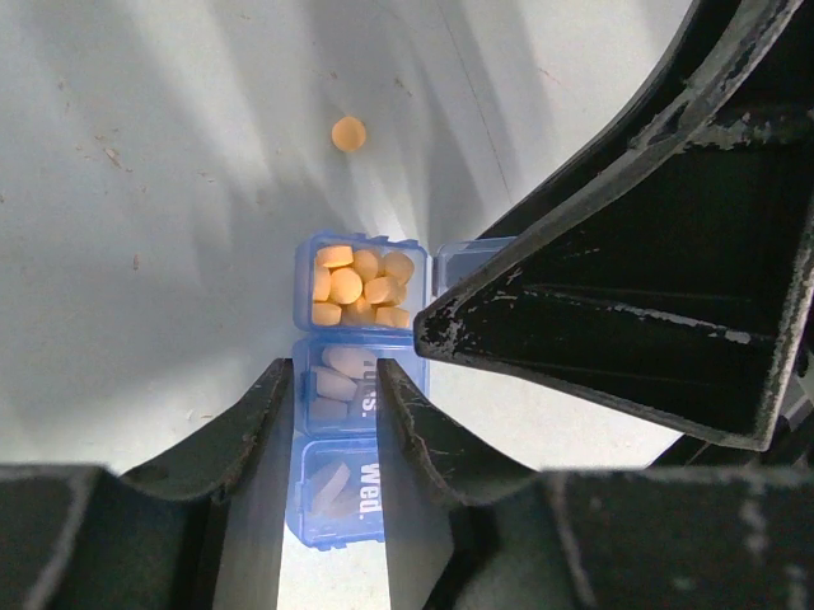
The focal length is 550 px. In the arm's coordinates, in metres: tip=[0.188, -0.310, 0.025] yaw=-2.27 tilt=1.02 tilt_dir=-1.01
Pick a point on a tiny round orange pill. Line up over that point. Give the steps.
Tiny round orange pill: at (347, 132)
Where the gripper would land: (335, 375)
Offset right in the image: about 0.011 m
Offset up in the image: about 0.076 m
Image right, in the arm's axes = (cos(yaw), sin(yaw)) = (cos(-2.27), sin(-2.27)) = (-0.644, -0.765)
Image up, in the arm's axes = (-sin(yaw), cos(yaw)) = (0.765, -0.644)
Move = offset right * image right + offset up * image up = 0.011 * (-0.644, -0.765) + 0.076 * (0.765, -0.644) = (0.051, -0.057) m
New position = tip + move = (0.188, -0.310) + (0.051, -0.057) = (0.239, -0.367) m
Distance to move = sqrt(0.051^2 + (-0.057)^2) = 0.076 m
Lined up before moving (within 0.02 m)? 0.076 >= 0.02, so no
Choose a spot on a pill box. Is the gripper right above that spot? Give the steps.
Pill box: at (332, 498)
Where the gripper would land: (335, 375)
Offset right in the image: about 0.001 m
Offset up in the image: about -0.034 m
Image right, in the arm's axes = (cos(yaw), sin(yaw)) = (cos(-2.27), sin(-2.27)) = (-0.644, -0.765)
Image up, in the arm's axes = (-sin(yaw), cos(yaw)) = (0.765, -0.644)
Move = offset right * image right + offset up * image up = 0.001 * (-0.644, -0.765) + (-0.034) * (0.765, -0.644) = (-0.027, 0.021) m
New position = tip + move = (0.188, -0.310) + (-0.027, 0.021) = (0.161, -0.289) m
Distance to move = sqrt((-0.027)^2 + 0.021^2) = 0.034 m
Lined up (within 0.02 m)? 0.034 >= 0.02, so no
